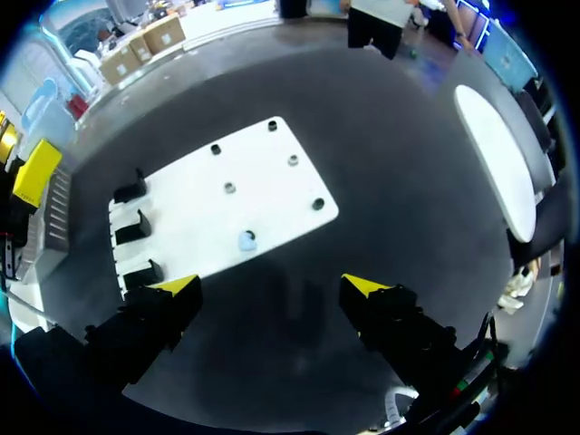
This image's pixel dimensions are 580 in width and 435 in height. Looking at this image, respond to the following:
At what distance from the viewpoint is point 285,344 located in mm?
167

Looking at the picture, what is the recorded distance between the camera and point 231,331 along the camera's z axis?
172 mm

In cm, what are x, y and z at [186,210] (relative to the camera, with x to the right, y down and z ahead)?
(-11.0, -0.1, 21.0)

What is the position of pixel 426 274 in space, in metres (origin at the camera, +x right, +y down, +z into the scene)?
(0.187, 0.079, 0.181)

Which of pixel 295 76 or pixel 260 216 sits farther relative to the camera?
pixel 295 76

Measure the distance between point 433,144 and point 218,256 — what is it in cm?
37.6

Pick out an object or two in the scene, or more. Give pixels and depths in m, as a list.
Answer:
- single small blue earbud (246, 239): 0.165 m

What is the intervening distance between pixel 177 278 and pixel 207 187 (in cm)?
11.4

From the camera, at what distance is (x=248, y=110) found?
262 millimetres

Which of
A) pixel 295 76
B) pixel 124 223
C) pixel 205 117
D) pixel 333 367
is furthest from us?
pixel 295 76

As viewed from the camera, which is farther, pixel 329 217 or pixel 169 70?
pixel 169 70

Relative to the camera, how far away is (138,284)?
163 mm

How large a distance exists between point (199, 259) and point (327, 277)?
0.138m

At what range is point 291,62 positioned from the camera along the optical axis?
1.004ft

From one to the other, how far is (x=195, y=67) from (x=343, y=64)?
13.18 inches

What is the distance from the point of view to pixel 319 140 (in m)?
0.240

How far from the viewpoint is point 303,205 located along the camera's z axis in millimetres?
208

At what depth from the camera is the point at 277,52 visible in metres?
0.325
